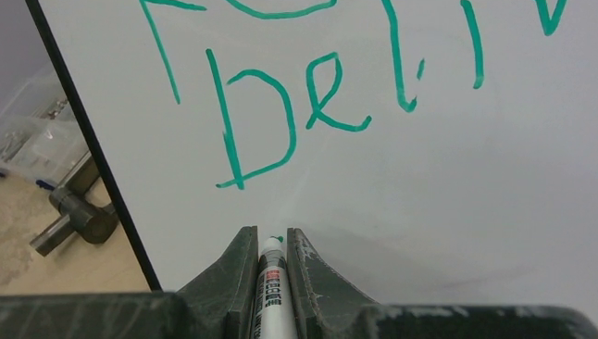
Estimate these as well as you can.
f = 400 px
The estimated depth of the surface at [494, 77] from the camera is 15.4 centimetres.
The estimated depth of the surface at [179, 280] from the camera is 19.9 centimetres.
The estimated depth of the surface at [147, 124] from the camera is 17.6 centimetres.
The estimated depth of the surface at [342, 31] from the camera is 15.6 centimetres.
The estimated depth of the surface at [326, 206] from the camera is 17.7 centimetres.
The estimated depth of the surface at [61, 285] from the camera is 34.9 centimetres.
